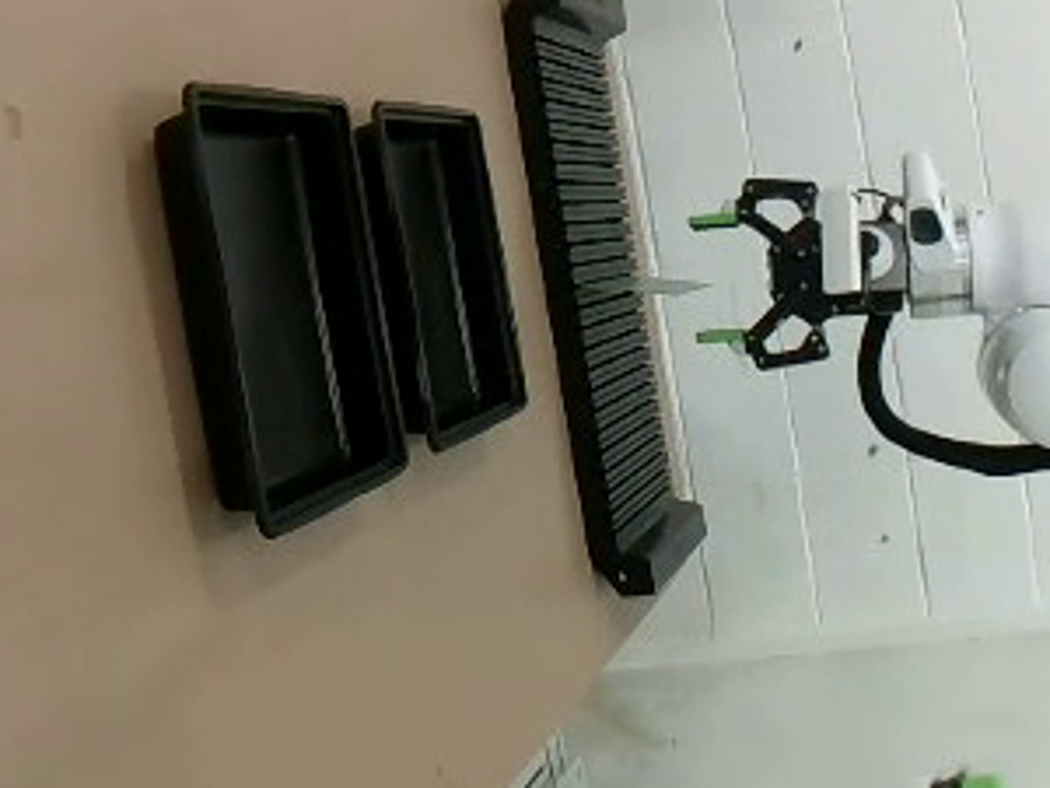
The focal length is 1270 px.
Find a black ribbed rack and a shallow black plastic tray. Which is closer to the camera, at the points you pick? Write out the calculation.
Black ribbed rack: pixel (642, 527), depth ≈ 101.0 cm
Shallow black plastic tray: pixel (260, 166), depth ≈ 57.3 cm
Depths: 57.3 < 101.0
Answer: shallow black plastic tray
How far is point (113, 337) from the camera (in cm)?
46.4
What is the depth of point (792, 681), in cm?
214.0
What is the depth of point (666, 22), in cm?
208.2
